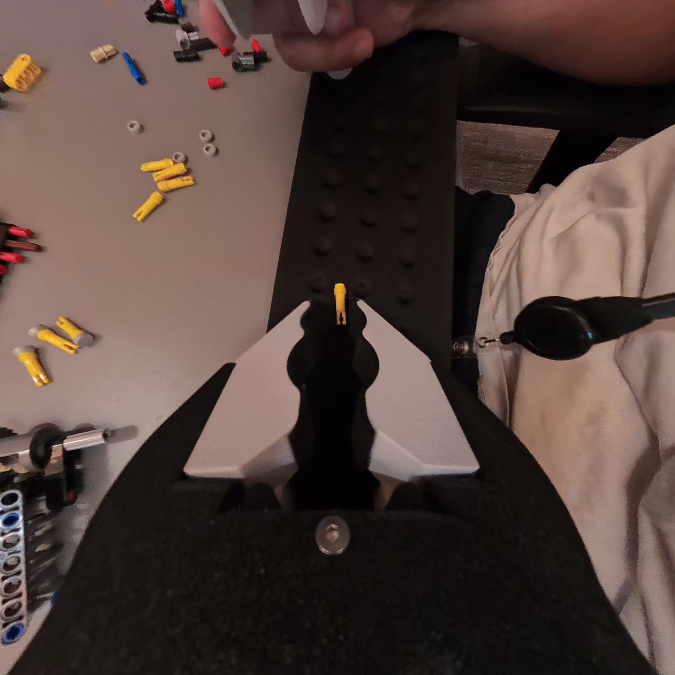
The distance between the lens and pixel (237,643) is 1.5 in.
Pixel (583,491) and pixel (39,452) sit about 10.2 in from each other.
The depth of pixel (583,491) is 5.6 in.
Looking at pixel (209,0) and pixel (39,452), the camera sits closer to pixel (209,0).
